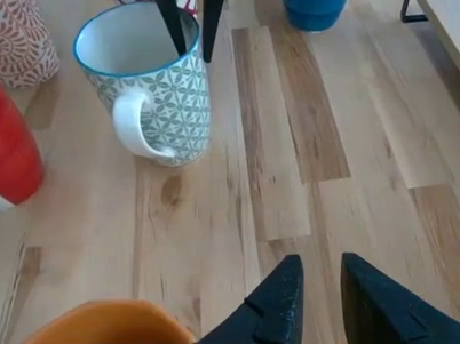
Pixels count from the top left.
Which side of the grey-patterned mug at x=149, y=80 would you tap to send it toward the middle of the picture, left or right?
left
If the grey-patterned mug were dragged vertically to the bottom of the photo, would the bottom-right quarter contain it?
no
